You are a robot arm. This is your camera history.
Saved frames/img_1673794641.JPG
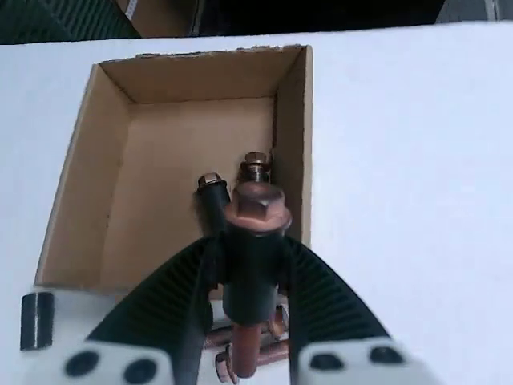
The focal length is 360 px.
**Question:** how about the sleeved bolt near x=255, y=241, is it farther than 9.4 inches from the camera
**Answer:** No

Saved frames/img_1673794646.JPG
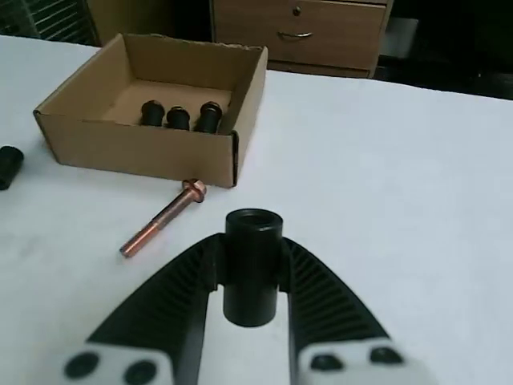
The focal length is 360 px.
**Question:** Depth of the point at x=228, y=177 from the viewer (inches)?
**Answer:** 10.9 inches

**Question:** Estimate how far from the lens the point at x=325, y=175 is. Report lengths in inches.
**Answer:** 12.0 inches

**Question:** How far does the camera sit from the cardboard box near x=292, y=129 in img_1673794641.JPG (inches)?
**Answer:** 8.9 inches

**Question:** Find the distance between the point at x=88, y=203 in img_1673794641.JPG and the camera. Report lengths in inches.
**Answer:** 9.8 inches

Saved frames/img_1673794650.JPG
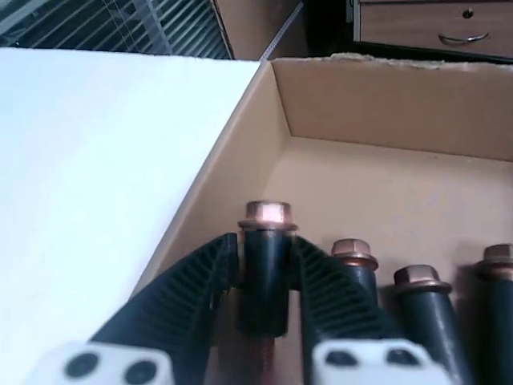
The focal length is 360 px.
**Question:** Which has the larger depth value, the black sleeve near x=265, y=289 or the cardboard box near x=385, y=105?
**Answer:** The cardboard box

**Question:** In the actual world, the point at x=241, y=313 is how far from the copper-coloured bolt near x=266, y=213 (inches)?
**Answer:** 1.4 inches

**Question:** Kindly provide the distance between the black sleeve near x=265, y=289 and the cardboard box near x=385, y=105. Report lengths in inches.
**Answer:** 4.5 inches

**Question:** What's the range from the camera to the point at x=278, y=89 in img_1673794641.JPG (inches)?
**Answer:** 11.0 inches

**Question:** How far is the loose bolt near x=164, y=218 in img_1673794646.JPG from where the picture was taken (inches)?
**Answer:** 9.9 inches

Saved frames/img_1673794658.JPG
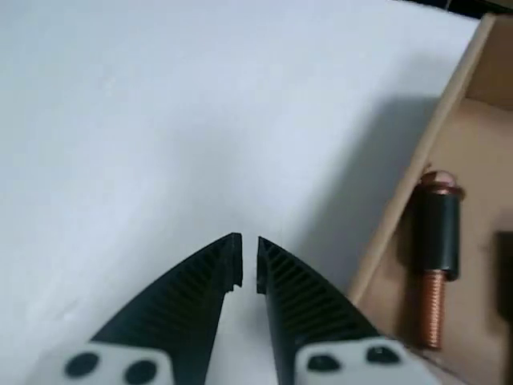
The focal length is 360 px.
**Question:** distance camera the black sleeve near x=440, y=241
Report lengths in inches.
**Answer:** 5.8 inches

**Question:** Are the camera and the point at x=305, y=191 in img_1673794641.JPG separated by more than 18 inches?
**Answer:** No

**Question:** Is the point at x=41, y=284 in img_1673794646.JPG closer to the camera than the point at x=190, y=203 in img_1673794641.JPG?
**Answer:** Yes

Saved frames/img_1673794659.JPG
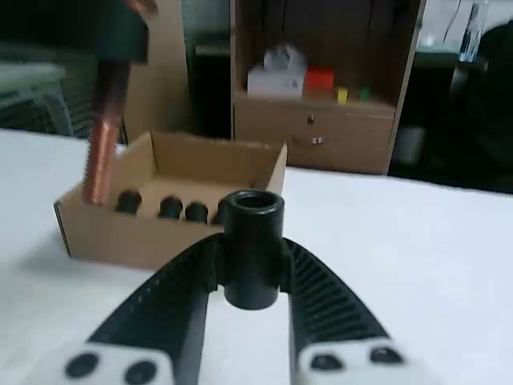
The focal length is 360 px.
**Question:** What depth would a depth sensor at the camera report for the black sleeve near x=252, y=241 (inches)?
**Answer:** 4.7 inches

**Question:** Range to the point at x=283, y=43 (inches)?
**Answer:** 55.7 inches

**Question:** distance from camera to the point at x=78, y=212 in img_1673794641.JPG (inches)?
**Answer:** 9.4 inches

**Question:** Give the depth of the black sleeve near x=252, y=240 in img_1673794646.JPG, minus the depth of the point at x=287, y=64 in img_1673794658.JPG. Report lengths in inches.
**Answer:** -4.7 inches

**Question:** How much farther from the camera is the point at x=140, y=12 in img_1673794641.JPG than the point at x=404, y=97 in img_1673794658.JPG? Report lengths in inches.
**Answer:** 34.2 inches

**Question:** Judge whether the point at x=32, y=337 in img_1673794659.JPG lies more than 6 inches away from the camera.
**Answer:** Yes

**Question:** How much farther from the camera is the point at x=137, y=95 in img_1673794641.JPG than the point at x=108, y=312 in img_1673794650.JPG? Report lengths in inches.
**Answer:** 5.5 inches

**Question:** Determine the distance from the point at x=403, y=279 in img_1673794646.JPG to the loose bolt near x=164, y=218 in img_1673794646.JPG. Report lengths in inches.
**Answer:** 6.4 inches

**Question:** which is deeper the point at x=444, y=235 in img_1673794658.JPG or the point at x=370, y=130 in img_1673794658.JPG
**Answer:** The point at x=370, y=130 in img_1673794658.JPG

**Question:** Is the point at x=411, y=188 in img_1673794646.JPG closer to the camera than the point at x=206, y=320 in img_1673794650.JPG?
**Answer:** No

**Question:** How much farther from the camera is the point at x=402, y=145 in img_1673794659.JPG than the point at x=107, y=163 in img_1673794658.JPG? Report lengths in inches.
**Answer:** 71.7 inches

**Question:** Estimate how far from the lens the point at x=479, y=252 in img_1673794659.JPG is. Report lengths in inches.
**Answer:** 12.4 inches

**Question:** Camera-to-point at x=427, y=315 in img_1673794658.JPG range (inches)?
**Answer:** 5.5 inches

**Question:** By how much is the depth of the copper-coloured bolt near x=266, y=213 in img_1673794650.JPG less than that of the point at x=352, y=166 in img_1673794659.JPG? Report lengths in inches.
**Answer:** 43.7 inches

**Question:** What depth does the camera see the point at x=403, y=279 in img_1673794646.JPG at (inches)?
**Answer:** 9.1 inches

